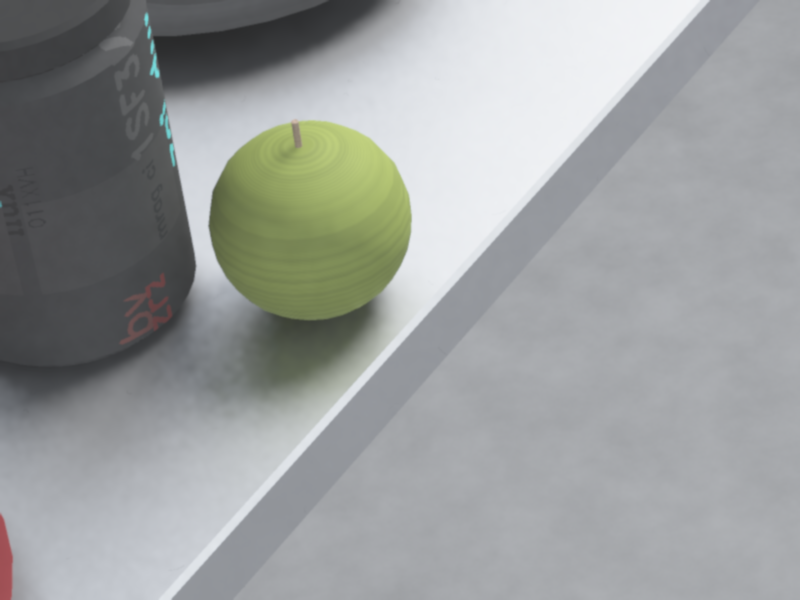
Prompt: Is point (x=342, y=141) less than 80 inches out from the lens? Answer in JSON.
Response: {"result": true}

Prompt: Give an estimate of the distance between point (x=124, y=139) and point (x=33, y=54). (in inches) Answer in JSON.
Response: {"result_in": 1.9}

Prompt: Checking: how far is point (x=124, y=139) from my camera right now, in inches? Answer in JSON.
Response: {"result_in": 35.8}

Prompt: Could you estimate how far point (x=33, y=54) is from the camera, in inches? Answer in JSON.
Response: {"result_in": 34.4}

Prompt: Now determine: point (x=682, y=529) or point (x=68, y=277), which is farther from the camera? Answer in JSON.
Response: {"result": "point (x=682, y=529)"}

